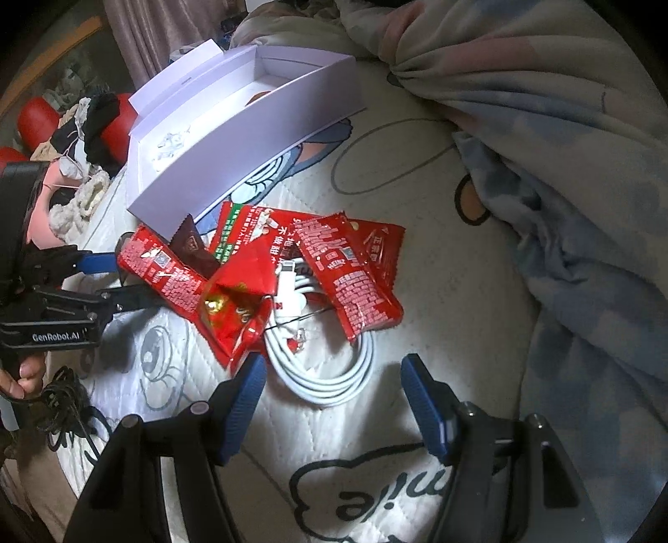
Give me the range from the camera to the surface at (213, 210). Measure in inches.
8
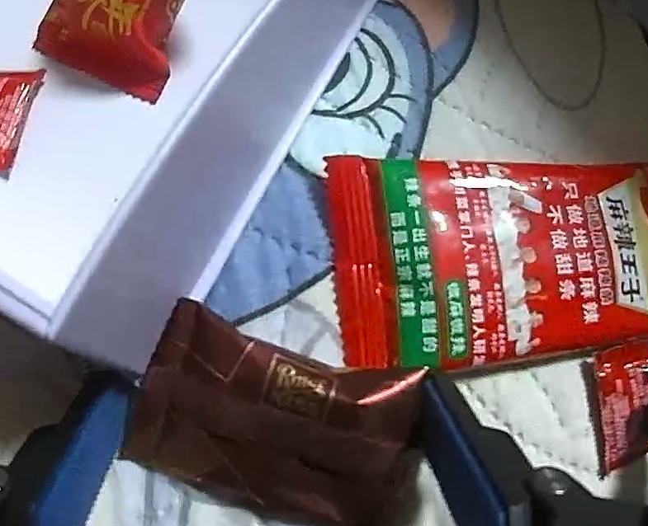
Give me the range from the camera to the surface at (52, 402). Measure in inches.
4
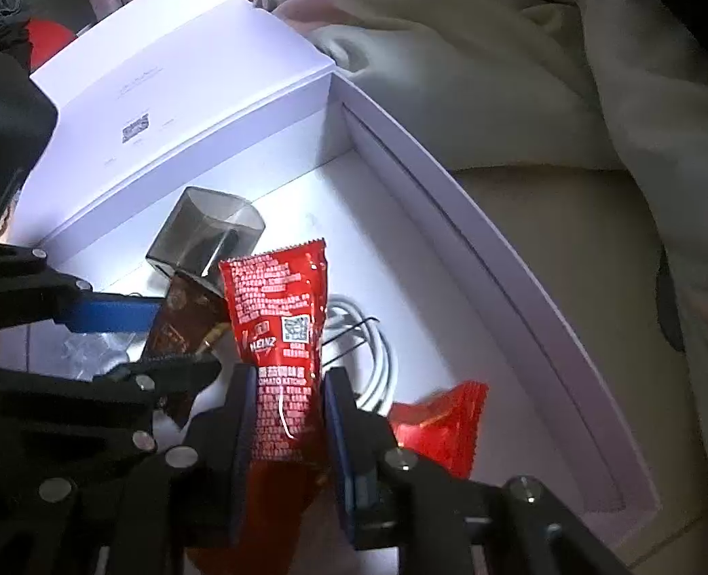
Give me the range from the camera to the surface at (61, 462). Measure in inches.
3
